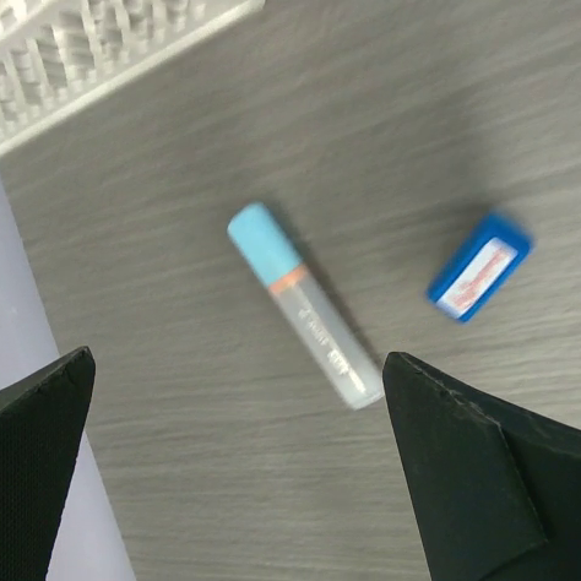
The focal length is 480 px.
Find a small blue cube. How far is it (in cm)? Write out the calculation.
Location: (497, 245)
Endpoints: (445, 311), (515, 223)
Size in the image = √((515 - 445)² + (311 - 223)²) = 112 px
Real size ≈ 4.1 cm
Depth = focal length · real size / size in the image = 480 · 4.1 / 112 = 17.6 cm
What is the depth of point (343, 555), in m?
0.29
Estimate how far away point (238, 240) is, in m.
0.25
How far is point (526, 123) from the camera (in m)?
0.20
